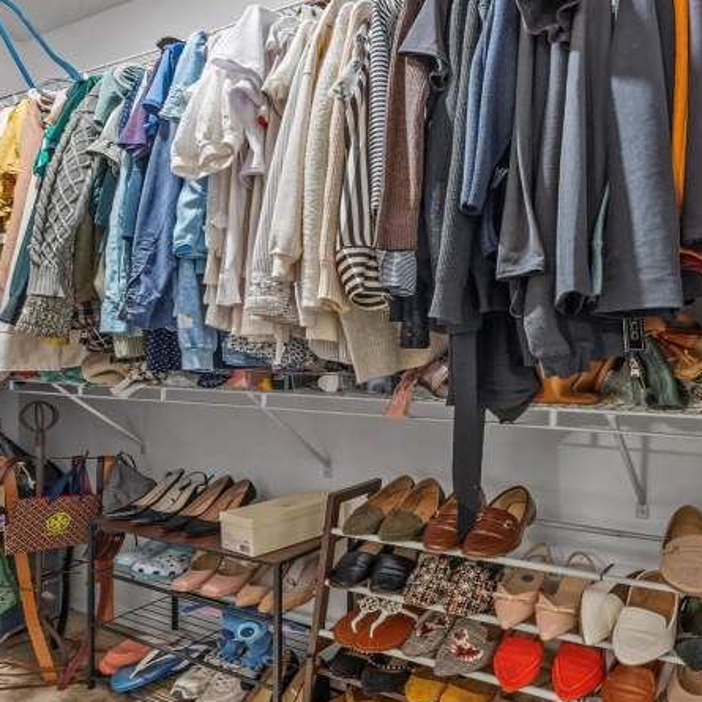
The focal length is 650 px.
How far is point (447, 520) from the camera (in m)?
1.557
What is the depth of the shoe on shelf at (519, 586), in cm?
146.4
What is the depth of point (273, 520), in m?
1.875
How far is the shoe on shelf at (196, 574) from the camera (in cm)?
204.6
